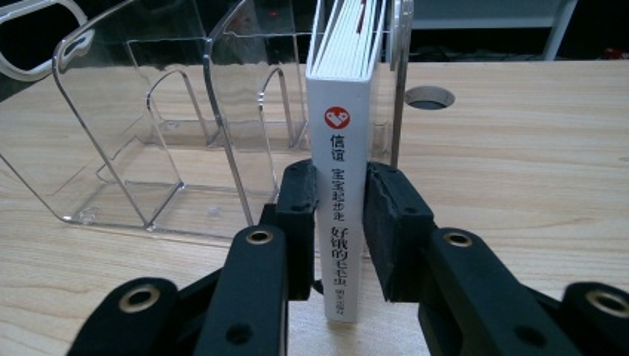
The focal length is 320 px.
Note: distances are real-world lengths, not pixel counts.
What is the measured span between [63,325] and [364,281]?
17.2 cm

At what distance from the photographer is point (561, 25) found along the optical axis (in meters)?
1.396

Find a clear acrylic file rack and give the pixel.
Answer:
[160, 149]

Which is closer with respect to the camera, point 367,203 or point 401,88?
point 367,203

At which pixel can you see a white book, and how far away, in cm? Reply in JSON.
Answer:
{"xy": [340, 215], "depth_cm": 10.3}

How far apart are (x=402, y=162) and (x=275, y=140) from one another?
11.4cm

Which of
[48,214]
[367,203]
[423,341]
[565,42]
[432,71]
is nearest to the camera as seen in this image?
[367,203]

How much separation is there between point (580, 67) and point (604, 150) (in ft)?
0.495

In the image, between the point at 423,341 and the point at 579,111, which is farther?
the point at 579,111

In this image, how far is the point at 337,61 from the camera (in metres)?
0.082

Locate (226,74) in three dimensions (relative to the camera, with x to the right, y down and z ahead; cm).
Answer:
(-4.1, -4.8, 15.0)

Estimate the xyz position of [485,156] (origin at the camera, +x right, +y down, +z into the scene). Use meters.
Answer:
(0.133, -0.016, 0.249)

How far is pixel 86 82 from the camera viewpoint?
0.545 feet

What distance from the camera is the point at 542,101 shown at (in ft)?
0.979

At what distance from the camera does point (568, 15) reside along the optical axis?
1365 mm

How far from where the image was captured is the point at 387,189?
0.085 meters

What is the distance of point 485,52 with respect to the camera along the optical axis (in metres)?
1.727

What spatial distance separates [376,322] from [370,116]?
0.123m

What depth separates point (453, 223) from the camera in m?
0.205
